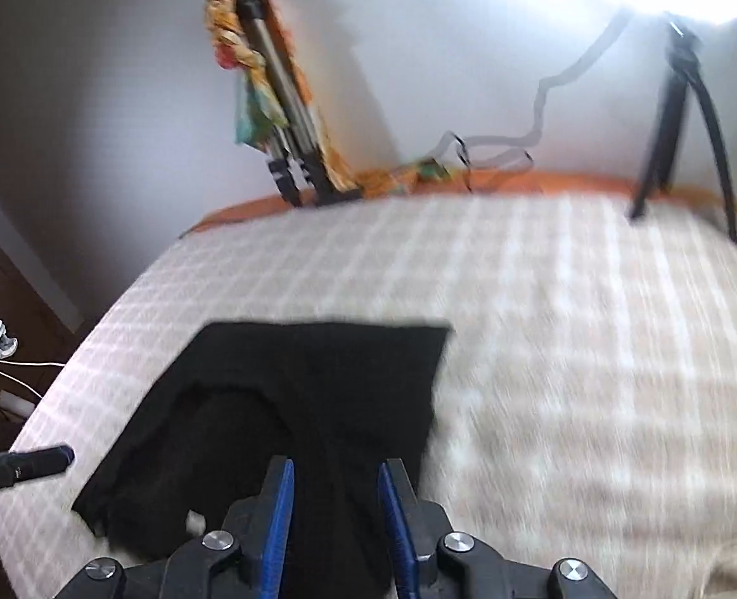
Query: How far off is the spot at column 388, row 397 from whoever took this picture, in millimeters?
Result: 224
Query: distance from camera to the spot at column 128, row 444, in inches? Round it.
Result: 10
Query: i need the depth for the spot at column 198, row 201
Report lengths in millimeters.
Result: 693
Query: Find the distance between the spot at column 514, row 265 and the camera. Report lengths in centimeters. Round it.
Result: 30
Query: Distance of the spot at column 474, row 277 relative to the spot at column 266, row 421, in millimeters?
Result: 193
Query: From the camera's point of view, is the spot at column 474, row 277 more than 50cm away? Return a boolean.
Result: false
